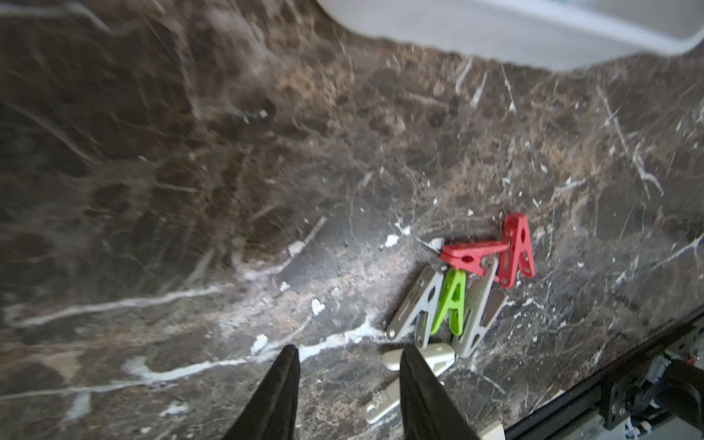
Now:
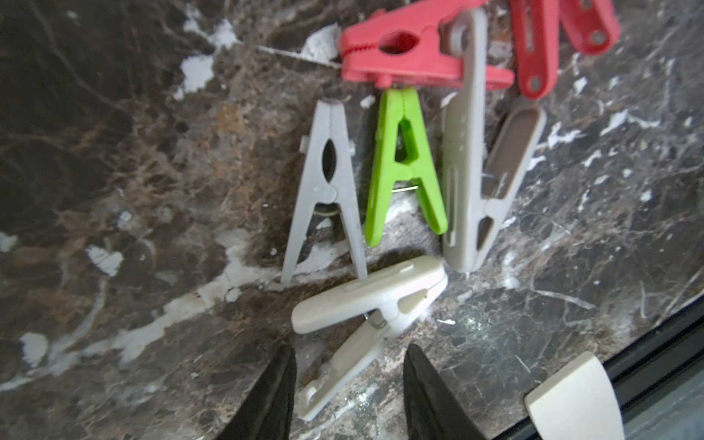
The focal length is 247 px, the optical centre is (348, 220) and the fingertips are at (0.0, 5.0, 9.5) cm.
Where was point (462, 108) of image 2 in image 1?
[482, 287]
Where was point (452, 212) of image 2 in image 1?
[464, 327]
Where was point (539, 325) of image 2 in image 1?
[480, 397]
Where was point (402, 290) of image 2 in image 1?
[437, 359]
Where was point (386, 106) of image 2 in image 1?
[454, 275]
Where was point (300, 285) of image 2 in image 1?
[387, 343]
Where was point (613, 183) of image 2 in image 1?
[523, 329]
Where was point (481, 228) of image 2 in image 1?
[474, 338]
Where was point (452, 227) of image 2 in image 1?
[463, 334]
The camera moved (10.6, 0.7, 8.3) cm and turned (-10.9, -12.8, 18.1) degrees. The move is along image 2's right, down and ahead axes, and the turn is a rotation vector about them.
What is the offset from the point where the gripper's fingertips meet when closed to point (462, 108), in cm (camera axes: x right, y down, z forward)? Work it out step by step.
Same point in image 1: (482, 287)
Lens distortion: small
Corrected for the turn = (482, 287) rotated by (10.9, 12.8, -18.1) degrees = (570, 185)
Disparity in x = 570 − 462 = 108 px
Pixels from centre = 570 − 348 = 222 px
Depth = (focal length × move right − pixels from centre × move ahead) / disparity = (247 × 10.6 − 222 × 8.3) / 108 = (2618.2 − 1842.6) / 108 = 775.6 / 108 = 7.2 cm
Right of the camera ≈ 3.4 cm
Down from the camera ≈ -3.1 cm
From the fingertips = (right, down, depth) − fingertips = (3.4, -3.1, 7.2) − (0.0, 5.0, 9.5) = (3.4, -8.1, -2.3) cm
Between the fingers? no
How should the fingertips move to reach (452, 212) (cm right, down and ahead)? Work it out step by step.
Same point in image 1: (464, 327)
Lens distortion: small
Corrected for the turn = (464, 327) rotated by (10.9, 12.8, -18.1) degrees = (556, 234)
Disparity in x = 556 − 452 = 104 px
Pixels from centre = 556 − 348 = 208 px
Depth = (focal length × move right − pixels from centre × move ahead) / disparity = (247 × 10.6 − 208 × 8.3) / 104 = (2618.2 − 1726.4) / 104 = 891.8 / 104 = 8.6 cm
Right of the camera = (x − centre x) × depth / focal length = (452 − 348) × 8.6 / 247 = 3.6 cm
Down from the camera = (y − centre y) × depth / focal length = (212 − 220) × 8.6 / 247 = -0.3 cm
From the fingertips = (right, down, depth) − fingertips = (3.6, -0.3, 8.6) − (0.0, 5.0, 9.5) = (3.6, -5.3, -0.9) cm
Between the fingers? no
